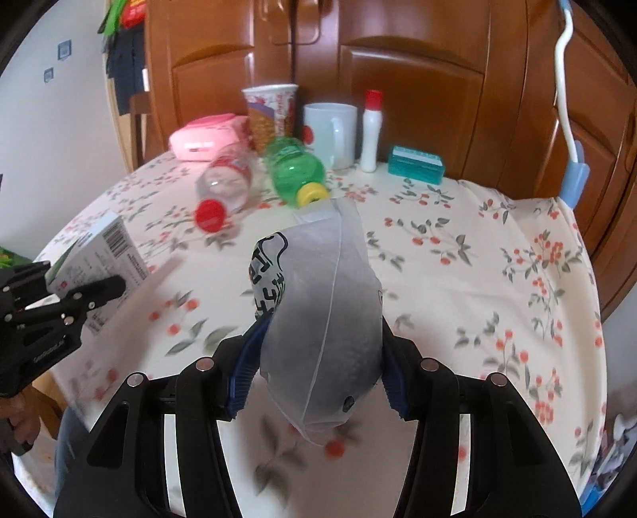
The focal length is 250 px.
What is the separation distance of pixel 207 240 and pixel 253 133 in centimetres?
21.9

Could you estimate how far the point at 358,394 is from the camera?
0.281ft

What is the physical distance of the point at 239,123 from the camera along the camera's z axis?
1.188 ft

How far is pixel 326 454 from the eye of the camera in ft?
0.35

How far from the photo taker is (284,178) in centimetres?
24.5

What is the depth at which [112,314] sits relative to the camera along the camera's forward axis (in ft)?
0.52

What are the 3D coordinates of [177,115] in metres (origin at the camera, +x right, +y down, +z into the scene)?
(-0.332, -0.345, 0.440)

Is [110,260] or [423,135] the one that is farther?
[423,135]

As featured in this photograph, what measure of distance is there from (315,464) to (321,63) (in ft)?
1.57

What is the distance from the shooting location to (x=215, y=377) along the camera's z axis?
71 millimetres

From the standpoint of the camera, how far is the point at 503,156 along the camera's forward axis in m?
0.31

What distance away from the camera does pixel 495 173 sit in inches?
13.09

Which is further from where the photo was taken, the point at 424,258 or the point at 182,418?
the point at 424,258

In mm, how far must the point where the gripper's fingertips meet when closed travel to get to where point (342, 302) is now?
47

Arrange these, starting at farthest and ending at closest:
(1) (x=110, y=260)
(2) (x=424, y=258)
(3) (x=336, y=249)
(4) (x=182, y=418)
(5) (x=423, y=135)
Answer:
(5) (x=423, y=135)
(2) (x=424, y=258)
(1) (x=110, y=260)
(3) (x=336, y=249)
(4) (x=182, y=418)

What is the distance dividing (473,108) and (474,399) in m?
0.41

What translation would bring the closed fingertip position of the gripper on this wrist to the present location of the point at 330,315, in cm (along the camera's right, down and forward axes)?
(0.4, -1.8, -4.6)

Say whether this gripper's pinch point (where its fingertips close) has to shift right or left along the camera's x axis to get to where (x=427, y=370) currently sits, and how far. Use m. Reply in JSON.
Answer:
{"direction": "right", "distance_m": 0.036}

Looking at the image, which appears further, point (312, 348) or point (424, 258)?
point (424, 258)

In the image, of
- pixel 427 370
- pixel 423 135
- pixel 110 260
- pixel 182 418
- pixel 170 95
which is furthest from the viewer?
pixel 170 95

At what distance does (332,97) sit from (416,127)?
14.7 centimetres

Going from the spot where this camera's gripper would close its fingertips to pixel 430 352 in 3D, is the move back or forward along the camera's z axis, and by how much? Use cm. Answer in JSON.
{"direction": "forward", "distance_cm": 2.2}

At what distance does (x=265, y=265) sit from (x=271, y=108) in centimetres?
31.9

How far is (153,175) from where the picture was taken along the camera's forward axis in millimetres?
381

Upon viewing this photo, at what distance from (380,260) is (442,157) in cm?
27.7

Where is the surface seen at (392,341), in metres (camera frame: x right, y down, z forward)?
(0.030, 0.032, 0.091)

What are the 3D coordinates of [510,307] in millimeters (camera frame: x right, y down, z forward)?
(180, 43, 173)
